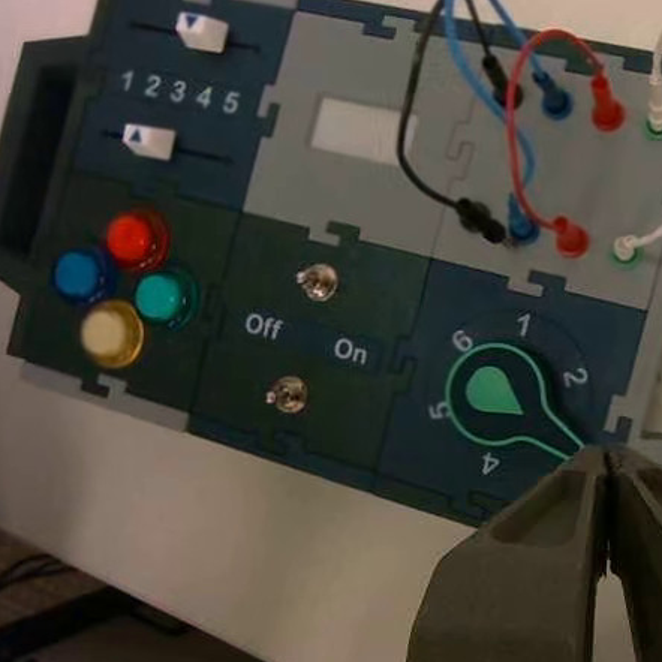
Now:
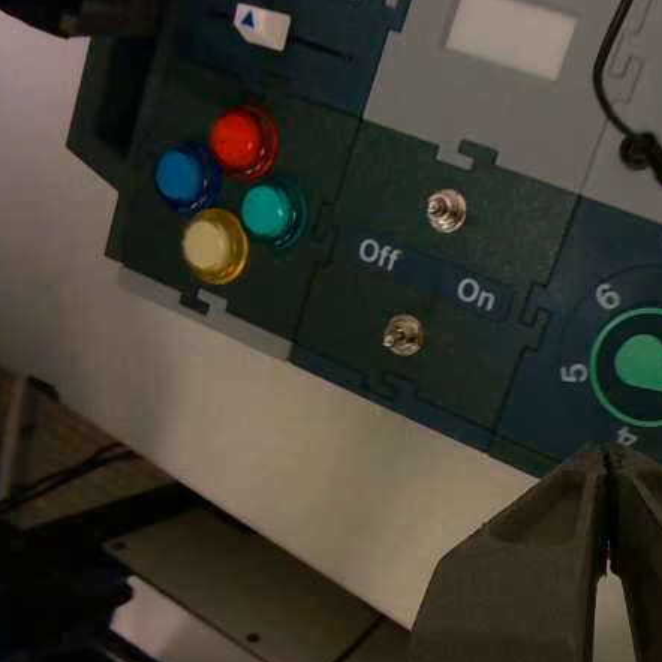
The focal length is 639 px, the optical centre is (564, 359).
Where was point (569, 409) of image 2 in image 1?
[441, 443]
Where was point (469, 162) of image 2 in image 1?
[336, 239]
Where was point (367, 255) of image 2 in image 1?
[253, 328]
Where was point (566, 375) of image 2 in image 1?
[434, 412]
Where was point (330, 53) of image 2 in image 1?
[211, 158]
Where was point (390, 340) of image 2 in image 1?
[277, 400]
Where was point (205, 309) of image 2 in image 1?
[106, 392]
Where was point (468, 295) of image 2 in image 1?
[343, 353]
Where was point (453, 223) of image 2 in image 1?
[326, 292]
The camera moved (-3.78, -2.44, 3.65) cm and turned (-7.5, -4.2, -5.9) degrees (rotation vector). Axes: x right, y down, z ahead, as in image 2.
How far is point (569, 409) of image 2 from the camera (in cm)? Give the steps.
In image 1: (441, 443)
Lens distortion: small
With the camera's turn undone = (441, 443) rotated by (7.5, 4.2, 5.9) degrees = (486, 348)
Disparity in x = 486 - 569 = -83 px
Pixels from centre = 486 - 564 = -78 px
Depth = (focal length × move right - pixels from centre × move ahead) / disparity = (639 × (-3.78) - (-78) × 3.65) / (-83) = (-2415.42 - (-284.7)) / (-83) = -2130.72 / (-83) = 25.7 cm
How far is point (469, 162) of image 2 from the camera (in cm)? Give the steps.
In image 1: (336, 239)
Lens distortion: small
With the camera's turn undone = (336, 239) rotated by (7.5, 4.2, 5.9) degrees = (398, 133)
Disparity in x = 398 - 469 = -71 px
Pixels from centre = 398 - 564 = -166 px
Depth = (focal length × move right - pixels from centre × move ahead) / disparity = (639 × (-3.78) - (-166) × 3.65) / (-71) = (-2415.42 - (-605.9)) / (-71) = -1809.52 / (-71) = 25.5 cm
